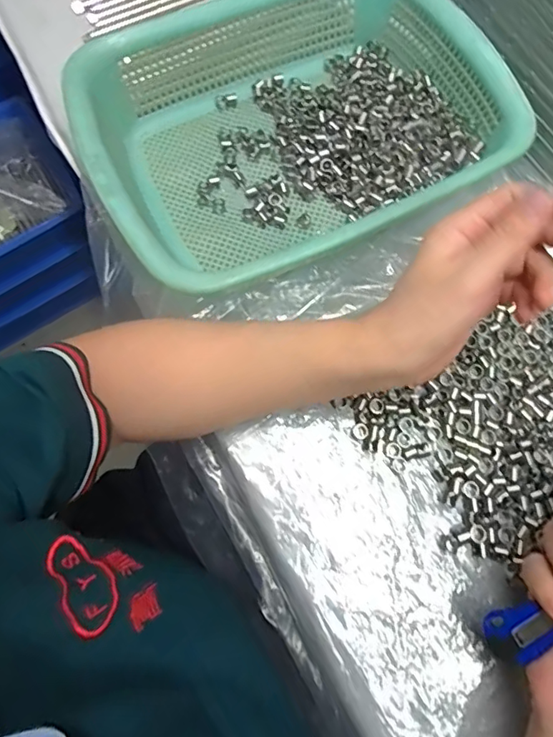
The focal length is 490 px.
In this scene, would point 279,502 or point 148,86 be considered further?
point 148,86

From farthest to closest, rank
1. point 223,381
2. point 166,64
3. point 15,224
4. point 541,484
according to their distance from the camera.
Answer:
point 15,224 → point 166,64 → point 541,484 → point 223,381

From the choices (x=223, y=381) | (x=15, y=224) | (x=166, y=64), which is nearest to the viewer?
(x=223, y=381)

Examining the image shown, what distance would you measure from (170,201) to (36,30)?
9.83 inches

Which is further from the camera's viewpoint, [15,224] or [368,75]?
[15,224]

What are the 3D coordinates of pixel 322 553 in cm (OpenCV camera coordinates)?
(3.1, 11.5, 33.0)

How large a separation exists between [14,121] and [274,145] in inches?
31.85

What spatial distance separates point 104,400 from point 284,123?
0.870 ft

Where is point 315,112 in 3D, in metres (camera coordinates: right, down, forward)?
(0.033, -0.216, 0.388)

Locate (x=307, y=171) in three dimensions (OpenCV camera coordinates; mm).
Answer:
(25, -160, 379)

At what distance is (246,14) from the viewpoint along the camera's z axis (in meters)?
0.36

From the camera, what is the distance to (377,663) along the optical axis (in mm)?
317

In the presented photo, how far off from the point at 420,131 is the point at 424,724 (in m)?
0.39

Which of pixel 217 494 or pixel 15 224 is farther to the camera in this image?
pixel 15 224

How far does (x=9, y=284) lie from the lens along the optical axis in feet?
3.20

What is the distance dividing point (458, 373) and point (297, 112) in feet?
0.82

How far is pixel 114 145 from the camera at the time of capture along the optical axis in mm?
371

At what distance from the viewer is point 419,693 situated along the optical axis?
313mm

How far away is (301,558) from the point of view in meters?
0.33

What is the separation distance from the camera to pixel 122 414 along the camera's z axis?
310mm

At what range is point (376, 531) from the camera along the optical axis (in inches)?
13.12

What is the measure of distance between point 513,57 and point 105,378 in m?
0.36

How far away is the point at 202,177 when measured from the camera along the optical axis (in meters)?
0.39
